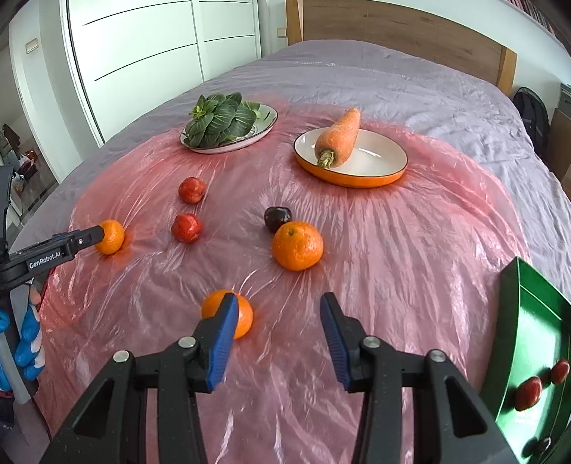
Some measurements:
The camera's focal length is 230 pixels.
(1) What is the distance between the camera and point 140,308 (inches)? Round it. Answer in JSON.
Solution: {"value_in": 7}
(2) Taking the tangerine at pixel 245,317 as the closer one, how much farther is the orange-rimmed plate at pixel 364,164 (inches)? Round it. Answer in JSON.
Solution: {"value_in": 6}
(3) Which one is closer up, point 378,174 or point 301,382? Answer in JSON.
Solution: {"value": "point 301,382"}
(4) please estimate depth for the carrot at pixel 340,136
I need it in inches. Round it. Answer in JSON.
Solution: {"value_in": 11}
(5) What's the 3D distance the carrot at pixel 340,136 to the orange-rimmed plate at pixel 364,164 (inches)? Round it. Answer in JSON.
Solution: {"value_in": 2}
